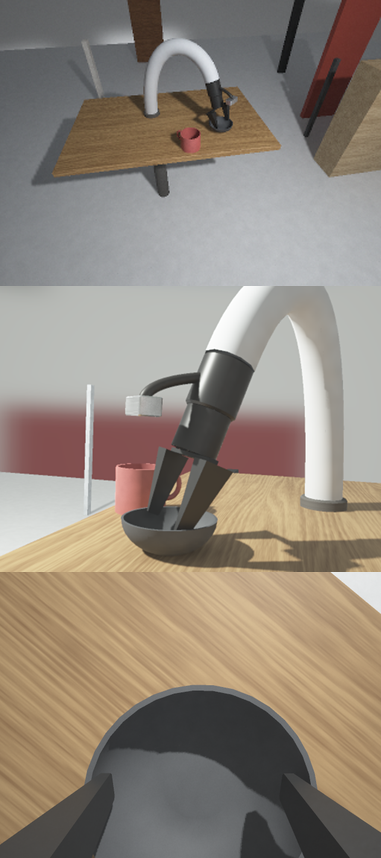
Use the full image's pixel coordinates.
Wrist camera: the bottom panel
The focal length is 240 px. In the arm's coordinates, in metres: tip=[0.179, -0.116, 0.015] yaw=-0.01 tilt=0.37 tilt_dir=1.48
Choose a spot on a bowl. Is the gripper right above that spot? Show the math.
Bowl: at (199, 778)
Going straight down, the gripper lands at: (194, 773)
Error right in the image ~ 0.002 m
Error up in the image ~ -0.003 m
Image right, in the arm's axes = (cos(yaw), sin(yaw)) = (cos(-0.01), sin(-0.01)) = (1.000, -0.010)
Image up, in the arm's axes = (-sin(yaw), cos(yaw)) = (0.010, 1.000)
Move = error right * image right + error up * image up = 0.002 * (1.000, -0.010) + (-0.003) * (0.010, 1.000) = (0.002, -0.003) m
Goal = tip + move = (0.179, -0.116) + (0.002, -0.003) = (0.181, -0.119) m
Distance to move = sqrt(0.002**2 + (-0.003)**2) = 0.004 m
Lined up (within 0.02 m)? 0.004 < 0.02, so yes
